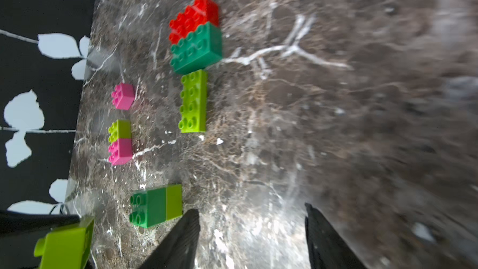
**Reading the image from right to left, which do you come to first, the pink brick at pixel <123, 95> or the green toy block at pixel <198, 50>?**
the green toy block

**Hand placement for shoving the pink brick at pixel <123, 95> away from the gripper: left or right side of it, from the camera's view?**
right

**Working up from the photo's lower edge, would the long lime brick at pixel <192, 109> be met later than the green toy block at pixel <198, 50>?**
no

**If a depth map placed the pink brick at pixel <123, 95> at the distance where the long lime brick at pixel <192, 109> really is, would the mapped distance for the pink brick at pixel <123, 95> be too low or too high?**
too low

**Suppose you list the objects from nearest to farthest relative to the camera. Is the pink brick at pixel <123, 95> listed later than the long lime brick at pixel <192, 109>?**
yes

